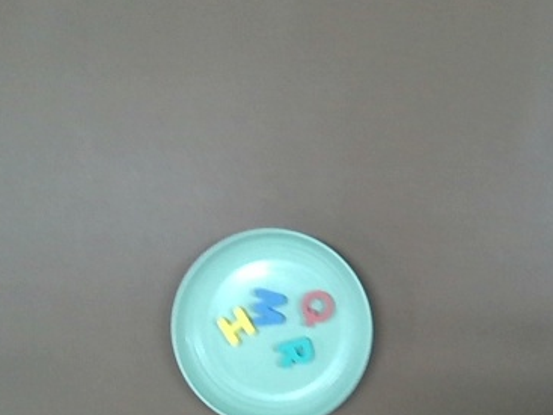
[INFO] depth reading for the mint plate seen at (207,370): 590 mm
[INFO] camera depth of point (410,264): 590 mm
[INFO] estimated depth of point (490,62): 599 mm
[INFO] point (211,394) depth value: 583 mm
